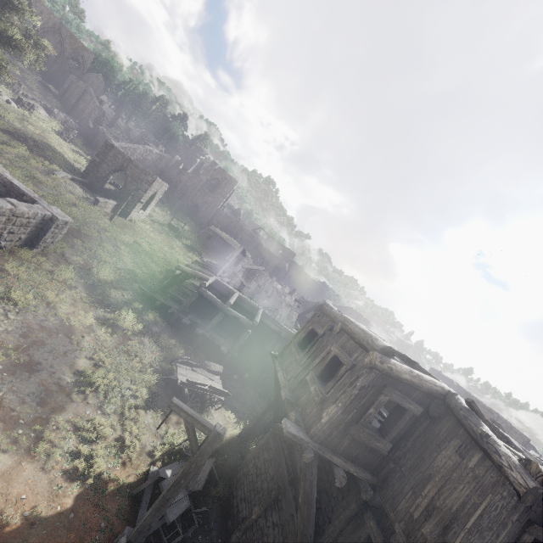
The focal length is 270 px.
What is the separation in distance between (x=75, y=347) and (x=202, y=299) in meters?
10.0

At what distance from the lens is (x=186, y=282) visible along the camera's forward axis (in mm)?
27156

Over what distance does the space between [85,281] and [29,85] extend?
4455 centimetres

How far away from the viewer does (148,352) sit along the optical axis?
1432cm

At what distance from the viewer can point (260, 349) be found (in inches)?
836

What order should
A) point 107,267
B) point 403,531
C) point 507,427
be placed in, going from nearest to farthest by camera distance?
point 403,531, point 107,267, point 507,427

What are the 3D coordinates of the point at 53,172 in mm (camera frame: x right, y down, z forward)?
(-17985, -8169, 22438)

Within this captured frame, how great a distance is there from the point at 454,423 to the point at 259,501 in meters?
7.39

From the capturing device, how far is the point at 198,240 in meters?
42.8

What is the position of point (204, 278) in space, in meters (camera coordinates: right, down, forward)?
(-4.74, 0.51, 19.08)

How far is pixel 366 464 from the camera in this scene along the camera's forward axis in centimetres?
701

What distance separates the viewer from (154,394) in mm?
12719

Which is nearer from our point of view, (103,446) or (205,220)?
(103,446)

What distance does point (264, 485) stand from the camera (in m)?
10.1

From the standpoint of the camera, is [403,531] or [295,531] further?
[295,531]

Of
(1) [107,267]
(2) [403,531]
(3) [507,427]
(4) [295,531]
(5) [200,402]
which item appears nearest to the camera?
(2) [403,531]

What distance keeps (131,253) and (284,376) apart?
19.9 meters

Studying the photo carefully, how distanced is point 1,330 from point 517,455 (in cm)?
1577

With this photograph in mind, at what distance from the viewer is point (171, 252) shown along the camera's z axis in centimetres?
3278

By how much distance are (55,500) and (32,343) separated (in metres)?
5.65

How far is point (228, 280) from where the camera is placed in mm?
21938

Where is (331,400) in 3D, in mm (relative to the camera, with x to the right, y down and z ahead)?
(1534, 3319, 6965)
